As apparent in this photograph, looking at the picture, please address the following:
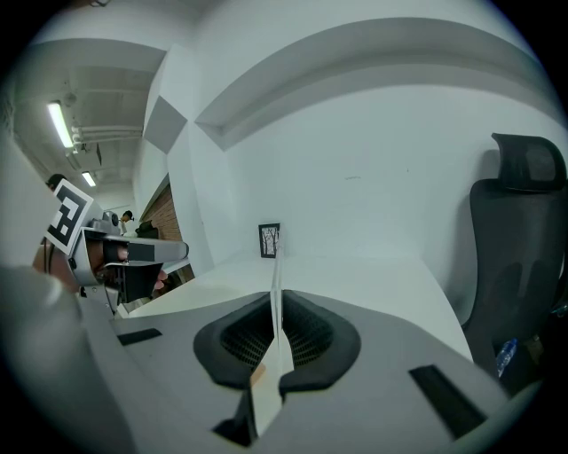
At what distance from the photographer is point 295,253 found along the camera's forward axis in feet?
1.851

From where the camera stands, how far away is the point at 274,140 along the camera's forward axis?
490 millimetres

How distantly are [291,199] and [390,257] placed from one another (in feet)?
1.375

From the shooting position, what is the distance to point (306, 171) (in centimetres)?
46.2

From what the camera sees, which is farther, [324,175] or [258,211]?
[258,211]

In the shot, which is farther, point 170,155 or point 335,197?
point 170,155

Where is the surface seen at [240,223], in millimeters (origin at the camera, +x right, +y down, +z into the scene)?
(-226, -12, 701)

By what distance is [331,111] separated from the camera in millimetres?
358

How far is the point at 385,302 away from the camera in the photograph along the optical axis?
0.774 ft

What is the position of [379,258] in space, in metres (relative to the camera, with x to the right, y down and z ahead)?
(0.335, 0.112, 0.398)

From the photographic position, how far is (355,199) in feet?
1.317

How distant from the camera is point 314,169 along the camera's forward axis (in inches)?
17.52

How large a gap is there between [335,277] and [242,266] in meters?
0.375

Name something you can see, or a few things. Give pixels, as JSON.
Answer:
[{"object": "card", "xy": [274, 337]}]

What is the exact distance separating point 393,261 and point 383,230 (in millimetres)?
112

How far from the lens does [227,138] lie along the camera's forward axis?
611mm

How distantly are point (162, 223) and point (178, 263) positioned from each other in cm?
143.2

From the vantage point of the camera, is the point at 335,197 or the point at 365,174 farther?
the point at 335,197
